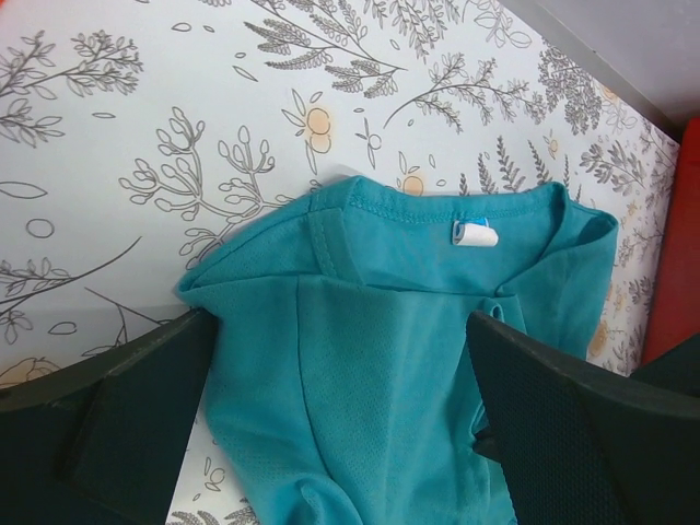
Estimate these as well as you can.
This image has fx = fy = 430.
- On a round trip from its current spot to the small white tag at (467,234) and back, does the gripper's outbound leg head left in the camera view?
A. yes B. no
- B
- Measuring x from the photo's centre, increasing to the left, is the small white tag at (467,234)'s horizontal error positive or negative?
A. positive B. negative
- B
